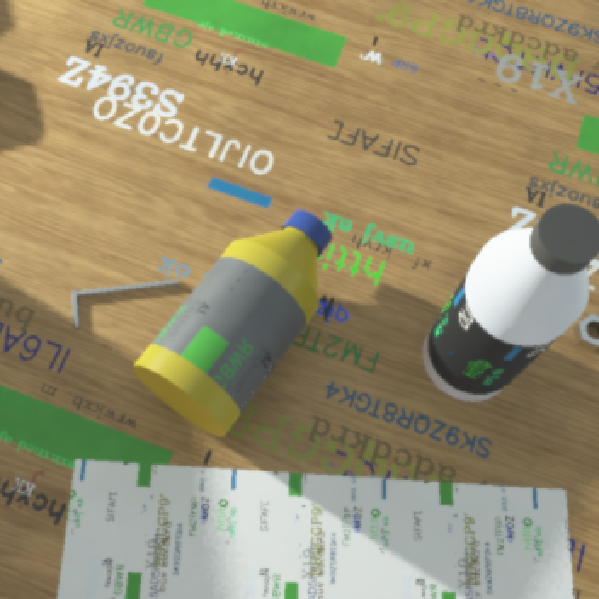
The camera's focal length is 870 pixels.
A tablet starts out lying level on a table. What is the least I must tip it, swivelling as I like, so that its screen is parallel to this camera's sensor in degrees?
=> 23
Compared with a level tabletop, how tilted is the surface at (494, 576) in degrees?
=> 0
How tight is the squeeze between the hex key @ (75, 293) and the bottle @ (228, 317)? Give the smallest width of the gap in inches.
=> 1.1
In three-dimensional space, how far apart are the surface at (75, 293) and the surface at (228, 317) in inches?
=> 4.9
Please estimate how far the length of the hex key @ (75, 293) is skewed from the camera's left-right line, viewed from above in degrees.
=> 9
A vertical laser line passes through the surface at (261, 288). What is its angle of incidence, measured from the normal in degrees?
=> 8
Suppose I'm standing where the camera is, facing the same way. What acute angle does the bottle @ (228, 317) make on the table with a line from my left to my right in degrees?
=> 56
